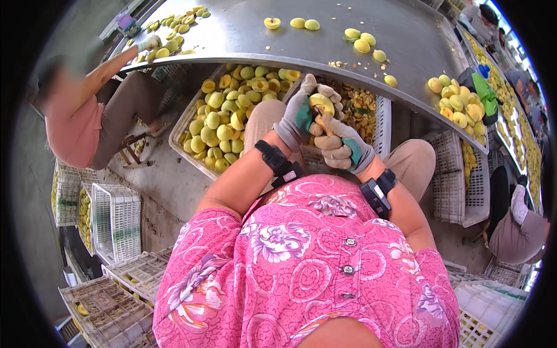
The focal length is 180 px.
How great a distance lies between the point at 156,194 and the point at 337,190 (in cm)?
110.3

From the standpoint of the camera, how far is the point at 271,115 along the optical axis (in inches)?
17.67

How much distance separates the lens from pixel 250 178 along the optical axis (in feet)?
1.048

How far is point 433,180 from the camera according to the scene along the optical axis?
830 millimetres

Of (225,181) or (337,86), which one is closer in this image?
(225,181)

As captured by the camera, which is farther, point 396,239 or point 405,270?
point 396,239

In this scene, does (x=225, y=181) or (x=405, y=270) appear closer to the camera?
(x=405, y=270)

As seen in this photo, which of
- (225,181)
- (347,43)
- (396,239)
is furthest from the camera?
(347,43)

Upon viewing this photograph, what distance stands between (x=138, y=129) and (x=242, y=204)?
1.336 m

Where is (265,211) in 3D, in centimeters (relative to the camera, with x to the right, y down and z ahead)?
(-2.5, 4.8, 24.7)

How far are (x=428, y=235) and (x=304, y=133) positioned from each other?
1.066 ft

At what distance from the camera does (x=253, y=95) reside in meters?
0.586

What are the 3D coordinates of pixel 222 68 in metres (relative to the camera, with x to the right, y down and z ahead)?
(-0.279, -0.495, 0.665)

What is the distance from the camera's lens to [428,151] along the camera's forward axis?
0.343 metres

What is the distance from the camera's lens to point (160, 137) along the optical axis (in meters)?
0.945

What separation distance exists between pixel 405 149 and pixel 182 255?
527 millimetres

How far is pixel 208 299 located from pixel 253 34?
2.480 ft

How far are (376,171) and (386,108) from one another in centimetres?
44.8

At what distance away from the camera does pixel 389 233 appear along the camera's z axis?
0.704 ft

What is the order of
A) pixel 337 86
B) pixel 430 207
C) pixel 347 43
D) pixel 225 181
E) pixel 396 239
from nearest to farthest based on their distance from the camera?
pixel 396 239
pixel 225 181
pixel 347 43
pixel 337 86
pixel 430 207

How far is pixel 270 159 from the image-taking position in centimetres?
33.1

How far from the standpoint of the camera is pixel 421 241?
0.232 metres

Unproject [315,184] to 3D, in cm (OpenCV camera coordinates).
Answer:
(5.8, 1.3, 32.5)
